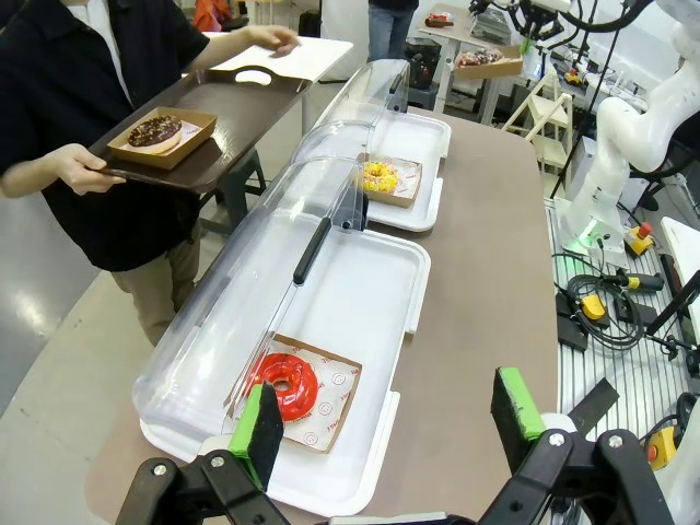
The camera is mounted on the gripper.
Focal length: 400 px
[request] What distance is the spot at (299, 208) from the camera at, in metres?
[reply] The camera is 0.491 metres from the spot at (299, 208).
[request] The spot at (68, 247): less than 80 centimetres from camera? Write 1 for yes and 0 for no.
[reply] 0
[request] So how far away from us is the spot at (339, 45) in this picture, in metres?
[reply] It's roughly 1.525 metres from the lens.
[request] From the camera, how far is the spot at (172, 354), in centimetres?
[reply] That's 37.3 centimetres.
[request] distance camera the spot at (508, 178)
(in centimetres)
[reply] Roughly 89.5 centimetres from the viewpoint.
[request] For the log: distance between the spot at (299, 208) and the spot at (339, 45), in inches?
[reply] I get 53.5 inches.
